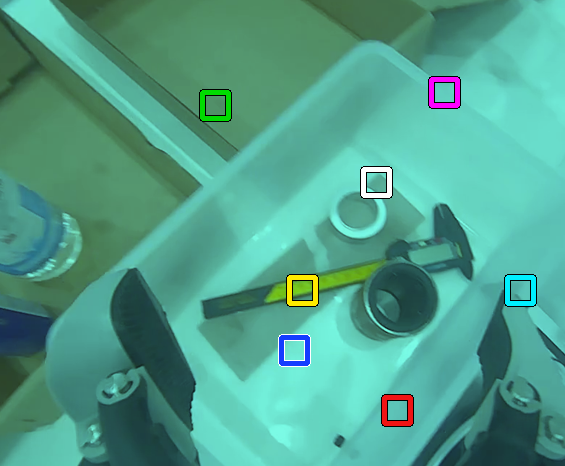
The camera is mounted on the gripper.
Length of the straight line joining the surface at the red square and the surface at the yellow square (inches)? 4.6 inches
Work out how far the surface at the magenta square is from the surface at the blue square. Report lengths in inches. 8.8 inches
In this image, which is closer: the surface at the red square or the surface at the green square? the surface at the red square
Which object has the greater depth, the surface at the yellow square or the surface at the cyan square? the surface at the yellow square
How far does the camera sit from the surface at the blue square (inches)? 10.9 inches
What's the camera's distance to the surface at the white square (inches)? 12.8 inches
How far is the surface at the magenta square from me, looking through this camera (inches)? 9.5 inches
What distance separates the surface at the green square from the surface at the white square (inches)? 7.0 inches
